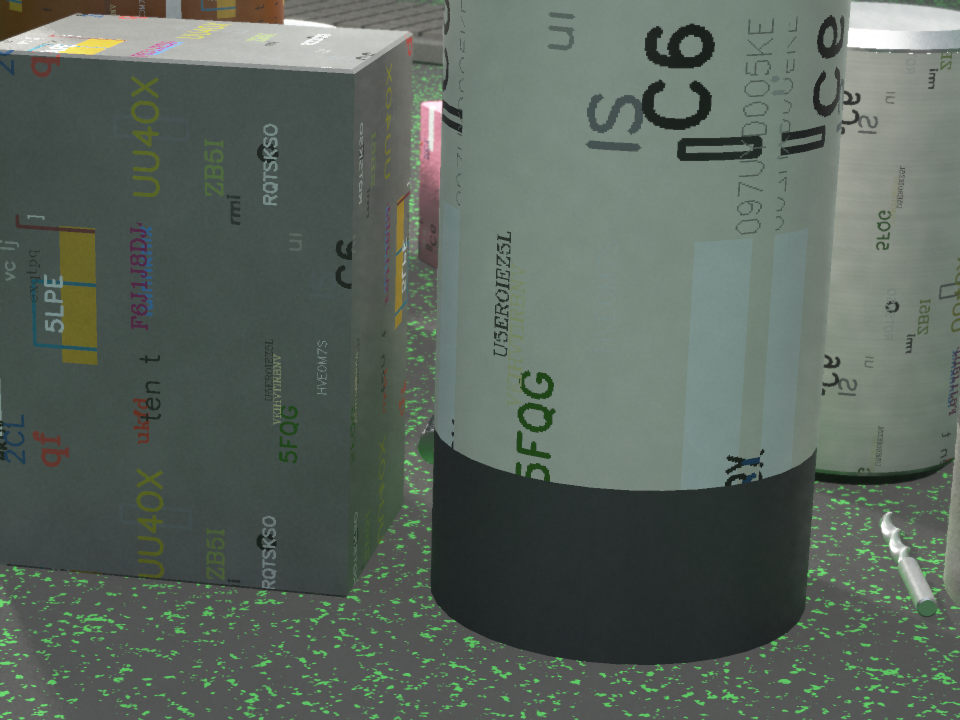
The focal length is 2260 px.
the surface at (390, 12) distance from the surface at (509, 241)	916 mm
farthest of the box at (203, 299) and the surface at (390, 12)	the surface at (390, 12)
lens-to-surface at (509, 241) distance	474 mm
